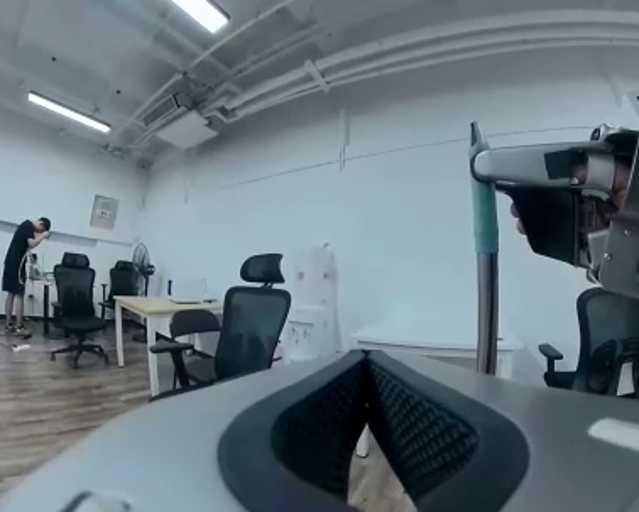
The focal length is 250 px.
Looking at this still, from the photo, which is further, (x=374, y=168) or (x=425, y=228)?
(x=374, y=168)

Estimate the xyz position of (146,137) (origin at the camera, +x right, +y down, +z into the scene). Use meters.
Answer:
(-2.688, -1.713, 3.349)

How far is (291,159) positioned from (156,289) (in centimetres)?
289.9

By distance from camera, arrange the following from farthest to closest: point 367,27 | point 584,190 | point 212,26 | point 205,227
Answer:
point 205,227, point 367,27, point 212,26, point 584,190

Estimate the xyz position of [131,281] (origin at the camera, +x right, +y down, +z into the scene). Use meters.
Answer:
(-3.101, 0.458, 3.835)

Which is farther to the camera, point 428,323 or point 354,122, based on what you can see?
point 354,122

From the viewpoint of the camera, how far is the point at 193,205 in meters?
3.305

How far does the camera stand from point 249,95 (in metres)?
2.118

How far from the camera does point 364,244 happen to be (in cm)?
199.9

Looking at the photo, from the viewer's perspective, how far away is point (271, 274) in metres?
1.461

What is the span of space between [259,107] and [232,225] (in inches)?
50.89

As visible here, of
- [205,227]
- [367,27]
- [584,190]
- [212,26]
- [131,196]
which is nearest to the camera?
[584,190]

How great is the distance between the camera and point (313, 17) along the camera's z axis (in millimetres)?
1868

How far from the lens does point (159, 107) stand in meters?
2.529

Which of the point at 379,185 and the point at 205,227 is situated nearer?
the point at 379,185

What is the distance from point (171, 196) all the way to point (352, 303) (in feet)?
10.829

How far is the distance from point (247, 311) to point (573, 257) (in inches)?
57.64

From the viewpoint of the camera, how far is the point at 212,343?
9.337 feet

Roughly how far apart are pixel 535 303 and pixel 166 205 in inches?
183.23

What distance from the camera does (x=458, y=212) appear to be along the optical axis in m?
1.630

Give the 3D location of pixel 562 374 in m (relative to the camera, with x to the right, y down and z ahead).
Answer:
(1.425, 0.772, 1.073)

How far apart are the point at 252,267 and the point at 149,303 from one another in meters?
1.474

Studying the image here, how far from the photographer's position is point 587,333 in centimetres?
70.6
